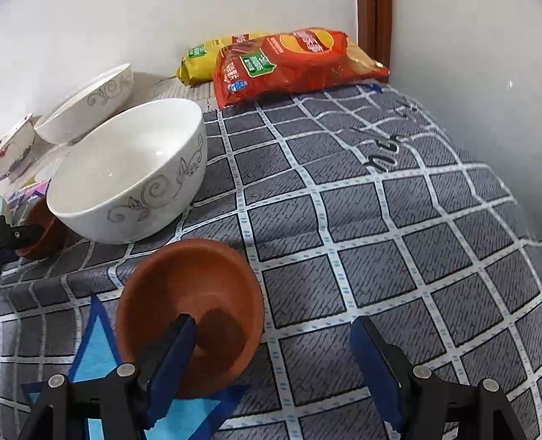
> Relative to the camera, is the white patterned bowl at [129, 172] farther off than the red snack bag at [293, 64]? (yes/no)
no
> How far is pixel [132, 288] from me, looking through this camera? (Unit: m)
I'd say 0.111 m.
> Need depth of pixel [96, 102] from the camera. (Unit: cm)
That's 28.0 cm.
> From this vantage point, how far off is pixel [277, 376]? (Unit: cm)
Close to 10.1 cm.
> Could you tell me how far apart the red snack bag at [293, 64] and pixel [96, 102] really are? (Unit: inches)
Around 10.6 in, point to point.
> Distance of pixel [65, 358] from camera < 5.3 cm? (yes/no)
no
